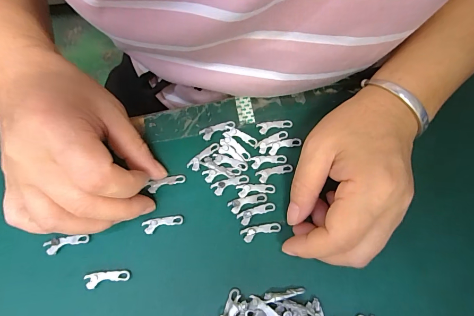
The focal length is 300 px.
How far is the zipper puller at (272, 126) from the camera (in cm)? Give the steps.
Opposite edges: (258, 129), (292, 122)
True size ≈ 2.8 cm
Size in pixels = √((292 - 258)² + (129 - 122)²) = 35 px
Depth = focal length · true size / size in pixels = 300 · 2.8 / 35 = 24.0 cm
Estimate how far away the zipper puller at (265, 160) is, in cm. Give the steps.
Opposite edges: (250, 165), (286, 157)
True size ≈ 2.8 cm
Size in pixels = √((286 - 250)² + (165 - 157)²) = 37 px
Depth = focal length · true size / size in pixels = 300 · 2.8 / 37 = 22.7 cm
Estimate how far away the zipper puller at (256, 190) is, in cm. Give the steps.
Opposite edges: (238, 192), (275, 187)
True size ≈ 2.8 cm
Size in pixels = √((275 - 238)² + (192 - 187)²) = 37 px
Depth = focal length · true size / size in pixels = 300 · 2.8 / 37 = 22.7 cm
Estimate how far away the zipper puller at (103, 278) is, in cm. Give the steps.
Opposite edges: (84, 283), (130, 272)
True size ≈ 3.1 cm
Size in pixels = √((130 - 84)² + (283 - 272)²) = 47 px
Depth = focal length · true size / size in pixels = 300 · 3.1 / 47 = 19.8 cm
